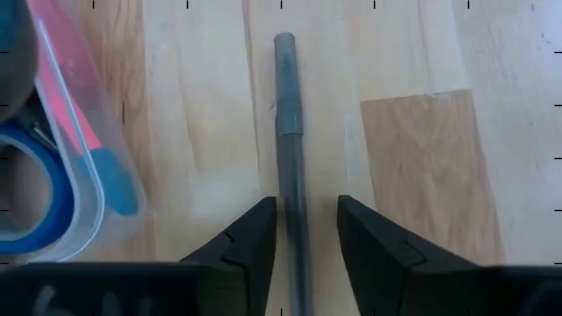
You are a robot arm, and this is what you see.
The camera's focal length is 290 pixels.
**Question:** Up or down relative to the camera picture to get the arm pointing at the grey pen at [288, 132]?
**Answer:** up

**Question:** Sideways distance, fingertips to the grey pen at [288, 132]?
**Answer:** left: 0.008 meters

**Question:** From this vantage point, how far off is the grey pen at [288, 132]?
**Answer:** 0.097 meters

